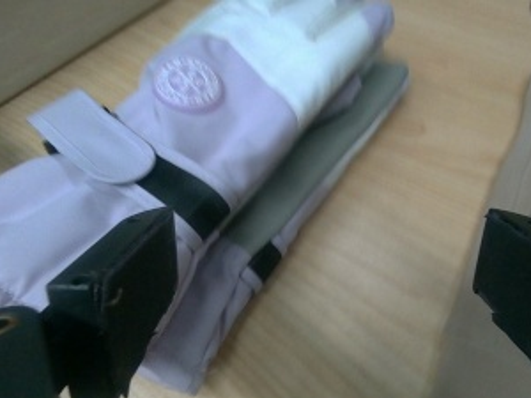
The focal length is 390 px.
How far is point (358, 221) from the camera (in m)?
0.199
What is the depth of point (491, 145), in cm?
21.5
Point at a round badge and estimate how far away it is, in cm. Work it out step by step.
Location: (188, 84)
Endpoints: (156, 75), (221, 92)
Size in the image = sqrt((221 - 156)**2 + (92 - 75)**2) = 67 px
Physical size ~ 2.9 cm
Distance from the camera = focal length * physical size / size in the image = 390 * 2.9 / 67 = 16.9 cm
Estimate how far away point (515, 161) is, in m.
0.207
